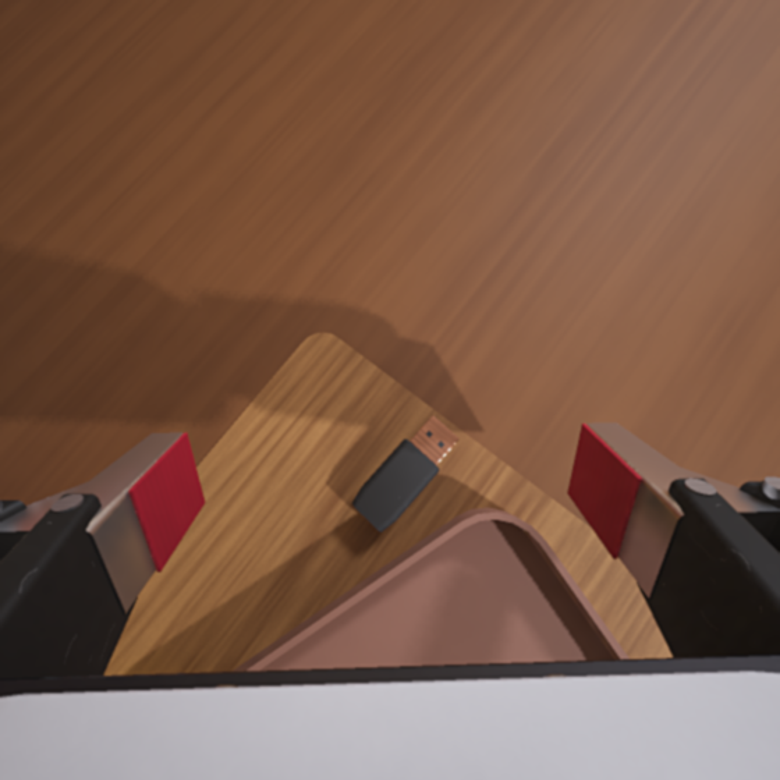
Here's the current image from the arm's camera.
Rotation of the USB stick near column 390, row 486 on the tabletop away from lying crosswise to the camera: 48 degrees
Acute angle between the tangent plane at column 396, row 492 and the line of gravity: 90 degrees
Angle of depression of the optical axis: 78 degrees
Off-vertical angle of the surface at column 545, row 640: 90 degrees
